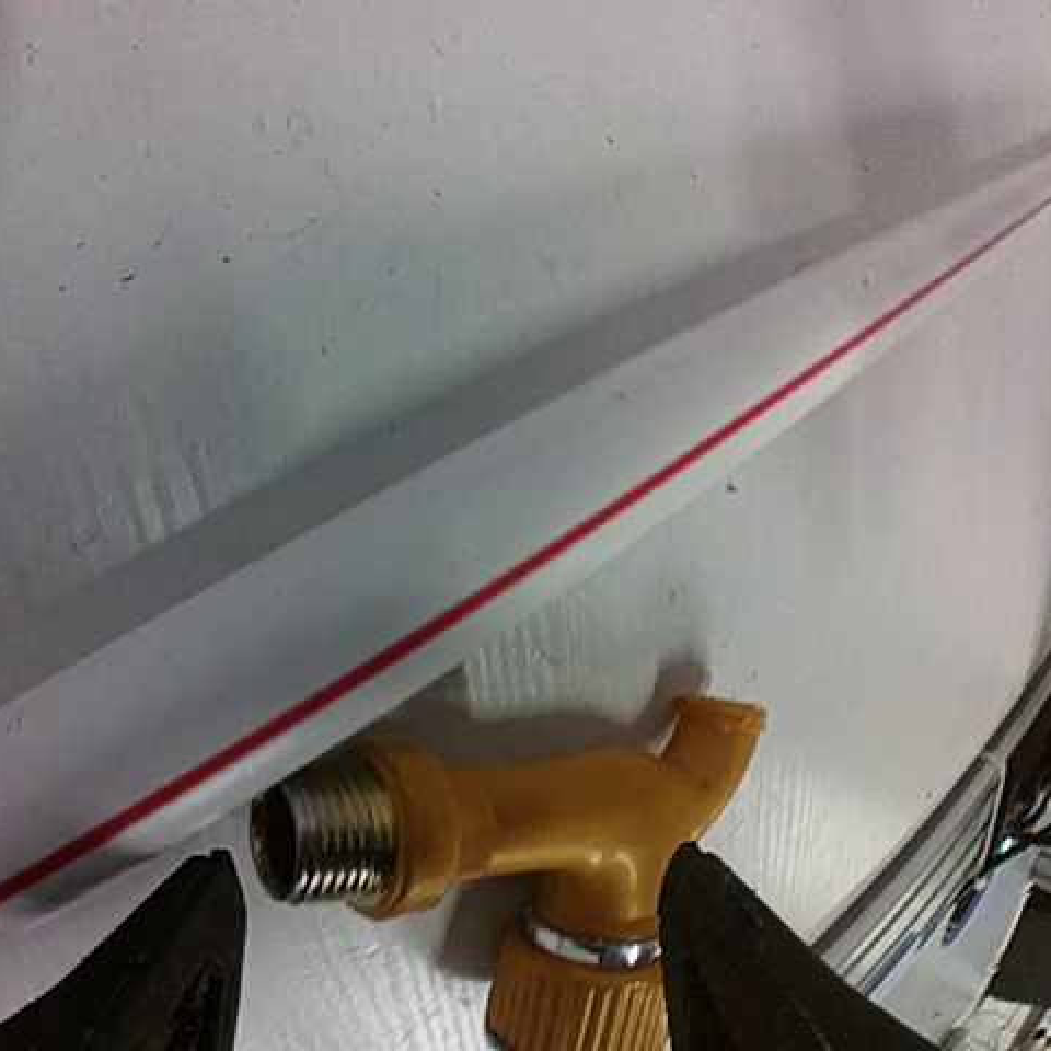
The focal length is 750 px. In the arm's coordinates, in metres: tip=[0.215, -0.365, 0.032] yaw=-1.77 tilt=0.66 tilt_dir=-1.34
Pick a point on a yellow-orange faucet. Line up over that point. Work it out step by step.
Yellow-orange faucet: at (375, 826)
Spot straight below the gripper: (446, 874)
Gap right in the image: about -0.008 m
Gap up in the image: about 0.010 m
Image right, in the arm's axes = (cos(yaw), sin(yaw)) = (cos(-1.77), sin(-1.77)) = (-0.198, -0.980)
Image up, in the arm's axes = (-sin(yaw), cos(yaw)) = (0.980, -0.198)
Move = gap right * image right + gap up * image up = -0.008 * (-0.198, -0.980) + 0.010 * (0.980, -0.198) = (0.011, 0.006) m
Goal = tip + move = (0.215, -0.365) + (0.011, 0.006) = (0.226, -0.359) m
Distance to move = sqrt(0.011^2 + 0.006^2) = 0.013 m
Lined up before the move (within 0.02 m)? 0.013 < 0.02, so yes
